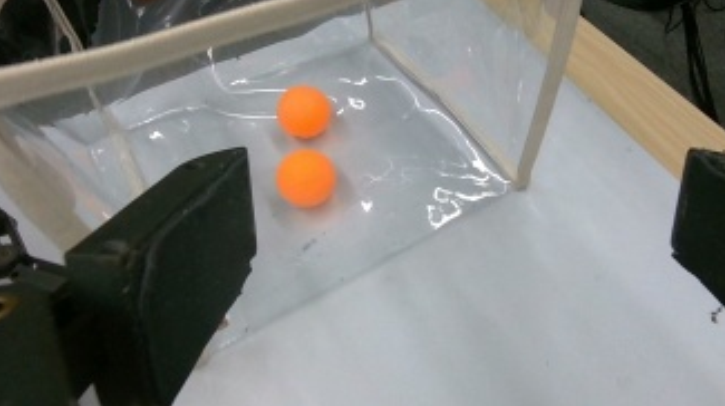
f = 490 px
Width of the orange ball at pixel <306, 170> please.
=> The span of the orange ball at pixel <306, 170> from edge to edge is 41 mm.
